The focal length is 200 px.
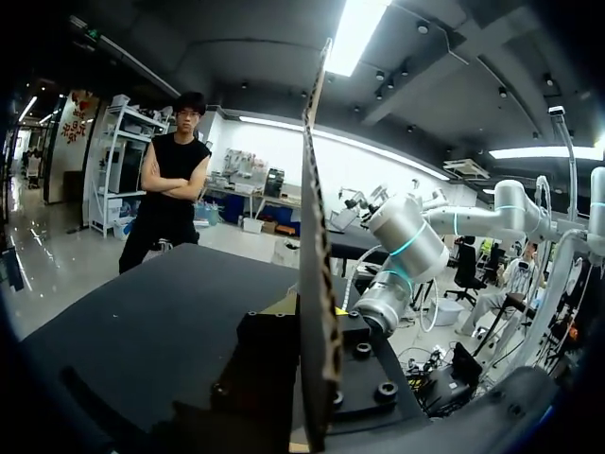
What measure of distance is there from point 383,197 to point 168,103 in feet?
15.593

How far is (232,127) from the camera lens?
4.540 meters

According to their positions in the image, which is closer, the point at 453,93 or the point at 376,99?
the point at 453,93

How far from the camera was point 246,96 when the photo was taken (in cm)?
403.1

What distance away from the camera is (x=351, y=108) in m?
4.164

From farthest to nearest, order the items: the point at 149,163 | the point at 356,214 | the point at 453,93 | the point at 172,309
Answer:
the point at 453,93
the point at 356,214
the point at 149,163
the point at 172,309

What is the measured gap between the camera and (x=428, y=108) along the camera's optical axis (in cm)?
295.4

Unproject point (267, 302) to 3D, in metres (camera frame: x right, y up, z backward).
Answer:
(-0.094, -0.202, -0.470)

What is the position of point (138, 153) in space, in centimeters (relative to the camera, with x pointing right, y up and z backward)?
(-250.8, 103.7, -211.5)

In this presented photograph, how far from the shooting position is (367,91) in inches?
124.45

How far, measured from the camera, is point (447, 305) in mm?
1718

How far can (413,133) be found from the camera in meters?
4.349

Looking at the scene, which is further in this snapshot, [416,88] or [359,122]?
[359,122]

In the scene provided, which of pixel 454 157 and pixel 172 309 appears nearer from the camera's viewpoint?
pixel 172 309

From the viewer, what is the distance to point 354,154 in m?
4.846

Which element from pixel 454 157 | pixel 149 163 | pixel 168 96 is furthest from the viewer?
pixel 454 157

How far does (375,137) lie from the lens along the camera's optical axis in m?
4.357

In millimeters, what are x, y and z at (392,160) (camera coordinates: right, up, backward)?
(2444, 1707, -4951)

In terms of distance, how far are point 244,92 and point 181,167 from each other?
13.891 ft

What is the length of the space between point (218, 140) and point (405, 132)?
4.826 meters

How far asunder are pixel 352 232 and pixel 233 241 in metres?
2.099

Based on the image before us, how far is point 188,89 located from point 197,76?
36.5cm

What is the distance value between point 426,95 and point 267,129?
12.287 ft
